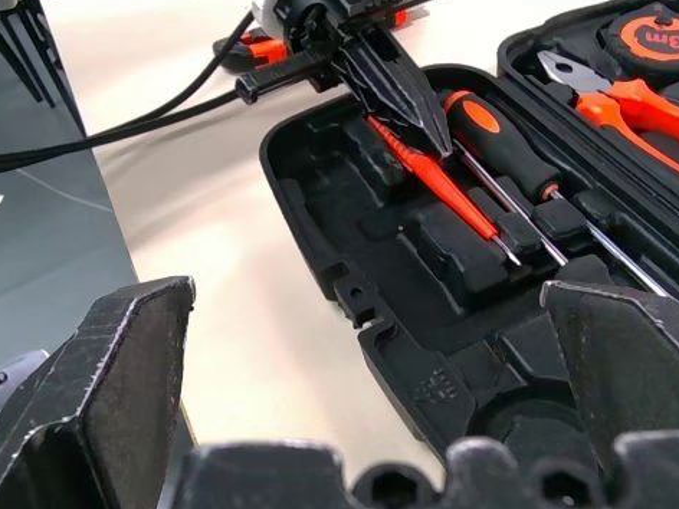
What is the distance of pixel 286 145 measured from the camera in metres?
0.31

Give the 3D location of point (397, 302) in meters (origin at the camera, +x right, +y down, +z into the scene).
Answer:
(0.026, 0.021, 0.250)

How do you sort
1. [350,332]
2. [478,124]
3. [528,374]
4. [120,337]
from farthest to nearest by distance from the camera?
1. [478,124]
2. [350,332]
3. [528,374]
4. [120,337]

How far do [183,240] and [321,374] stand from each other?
11.2 cm

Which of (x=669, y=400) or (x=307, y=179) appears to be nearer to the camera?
(x=669, y=400)

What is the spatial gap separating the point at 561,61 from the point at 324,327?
0.687ft

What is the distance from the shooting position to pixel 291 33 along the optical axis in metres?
0.30

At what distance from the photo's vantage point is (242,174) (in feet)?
1.08

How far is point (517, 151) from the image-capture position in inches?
11.08

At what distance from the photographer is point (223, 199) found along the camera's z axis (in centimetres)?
31.8

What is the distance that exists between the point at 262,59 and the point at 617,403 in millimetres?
352

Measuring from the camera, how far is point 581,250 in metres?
0.25

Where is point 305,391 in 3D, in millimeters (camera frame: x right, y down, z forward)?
(-14, 57, 235)

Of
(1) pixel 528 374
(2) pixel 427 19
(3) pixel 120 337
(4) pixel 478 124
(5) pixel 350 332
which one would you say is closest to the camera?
(3) pixel 120 337

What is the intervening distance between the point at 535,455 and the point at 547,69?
8.83 inches

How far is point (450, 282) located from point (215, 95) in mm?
221

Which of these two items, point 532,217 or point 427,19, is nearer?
point 532,217

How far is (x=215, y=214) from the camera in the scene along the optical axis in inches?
12.19

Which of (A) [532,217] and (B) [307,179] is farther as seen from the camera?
(B) [307,179]

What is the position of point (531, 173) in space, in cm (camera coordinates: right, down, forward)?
(9.1, -3.8, 27.3)

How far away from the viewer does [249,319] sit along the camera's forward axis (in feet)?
0.86

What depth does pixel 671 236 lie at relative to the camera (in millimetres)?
239

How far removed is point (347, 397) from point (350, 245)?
0.08 meters
